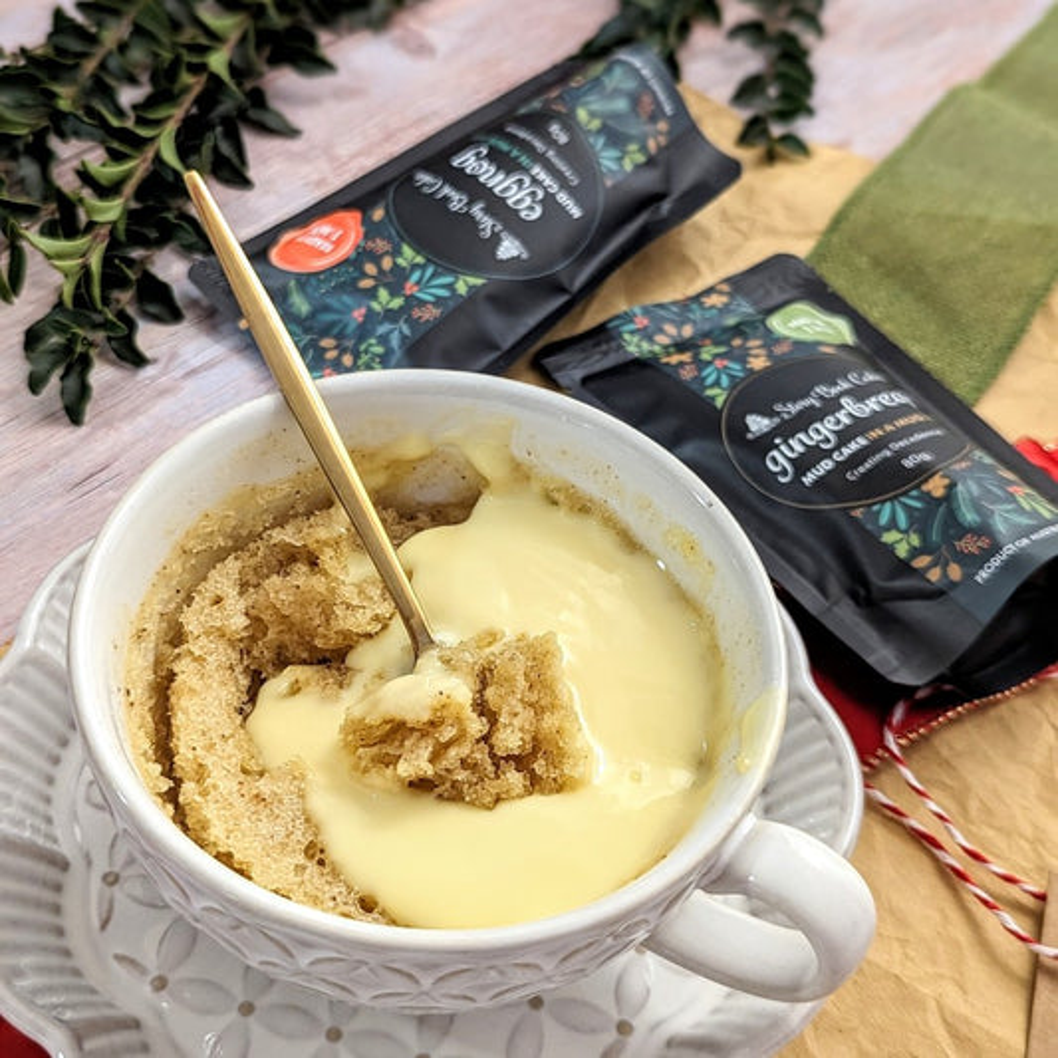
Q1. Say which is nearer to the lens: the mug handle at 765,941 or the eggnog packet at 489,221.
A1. The mug handle.

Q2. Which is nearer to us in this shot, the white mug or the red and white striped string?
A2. The white mug.

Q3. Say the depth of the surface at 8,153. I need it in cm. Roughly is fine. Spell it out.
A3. Forty-five centimetres.

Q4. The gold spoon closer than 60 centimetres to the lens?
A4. Yes.

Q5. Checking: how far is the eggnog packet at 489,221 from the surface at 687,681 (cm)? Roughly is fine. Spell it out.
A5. Seventeen centimetres.

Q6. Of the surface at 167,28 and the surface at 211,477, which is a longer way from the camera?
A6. The surface at 167,28.

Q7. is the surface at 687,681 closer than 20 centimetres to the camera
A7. No.

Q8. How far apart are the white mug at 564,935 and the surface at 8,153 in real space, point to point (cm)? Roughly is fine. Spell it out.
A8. Twenty-seven centimetres.

